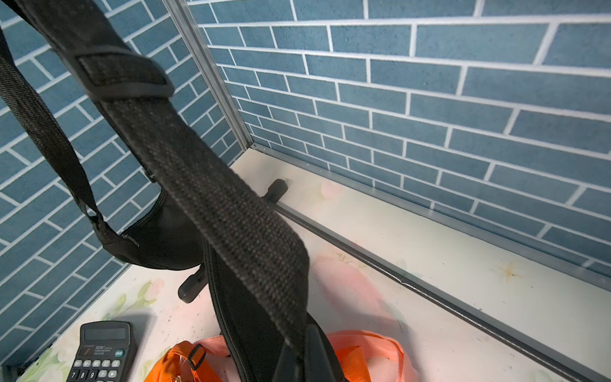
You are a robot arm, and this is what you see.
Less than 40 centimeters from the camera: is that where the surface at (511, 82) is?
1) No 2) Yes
2
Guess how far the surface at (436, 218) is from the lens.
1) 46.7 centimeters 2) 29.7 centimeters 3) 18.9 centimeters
1
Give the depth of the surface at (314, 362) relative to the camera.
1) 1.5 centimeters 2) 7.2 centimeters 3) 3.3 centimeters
2
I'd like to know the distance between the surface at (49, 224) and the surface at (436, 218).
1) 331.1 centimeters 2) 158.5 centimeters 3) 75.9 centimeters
3
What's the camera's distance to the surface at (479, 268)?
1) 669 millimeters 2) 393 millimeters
2
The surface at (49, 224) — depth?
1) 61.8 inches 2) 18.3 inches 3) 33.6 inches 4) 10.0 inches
2
